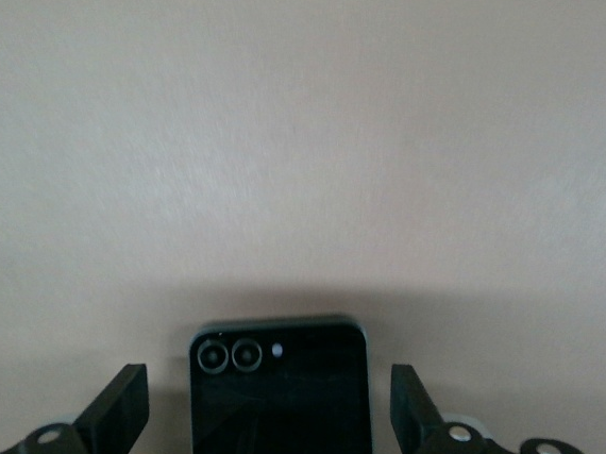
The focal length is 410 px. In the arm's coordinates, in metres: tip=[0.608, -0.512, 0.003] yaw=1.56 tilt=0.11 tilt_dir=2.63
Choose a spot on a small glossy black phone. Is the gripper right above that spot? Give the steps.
Small glossy black phone: at (279, 393)
Where the gripper would land: (269, 374)
Offset right in the picture ≈ 0.003 m
Offset up in the picture ≈ -0.006 m
Picture right, in the arm's axes = (cos(yaw), sin(yaw)) = (cos(1.56), sin(1.56)) = (0.011, 1.000)
Picture up, in the arm's axes = (-sin(yaw), cos(yaw)) = (-1.000, 0.011)
Move = offset right · picture right + offset up · picture up = 0.003 · (0.011, 1.000) + (-0.006) · (-1.000, 0.011) = (0.006, 0.003) m
Goal = tip + move = (0.608, -0.512) + (0.006, 0.003) = (0.614, -0.509) m
Distance to move = √(0.006² + 0.003²) = 0.007 m
Lined up (within 0.02 m)? 0.007 < 0.02, so yes
